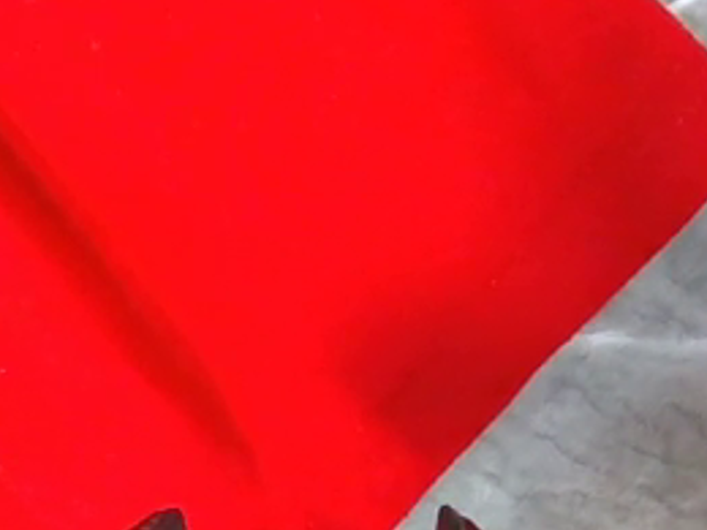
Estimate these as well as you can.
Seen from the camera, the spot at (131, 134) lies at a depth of 17.8 cm.
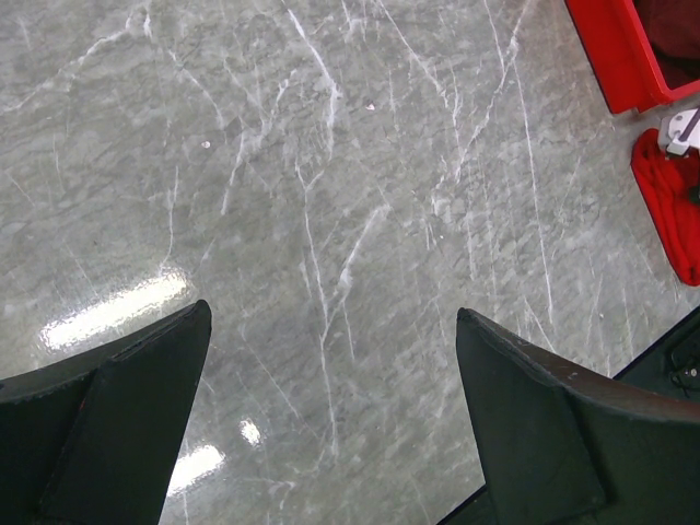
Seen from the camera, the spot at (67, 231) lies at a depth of 34.6 cm.
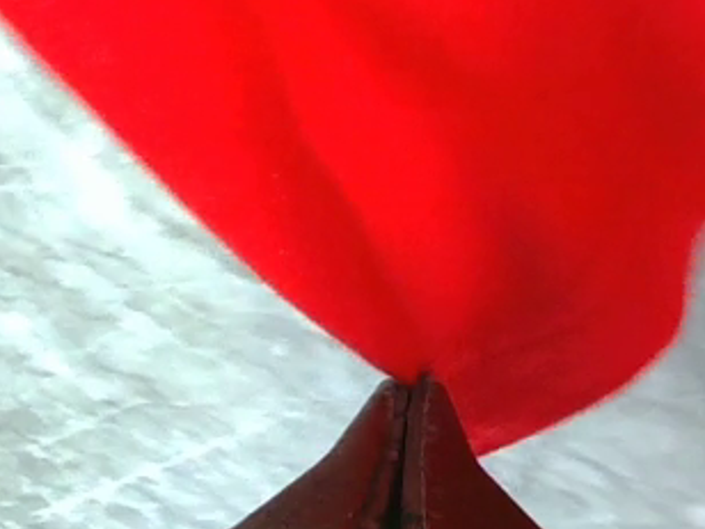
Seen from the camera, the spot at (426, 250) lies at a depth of 16.6 cm.
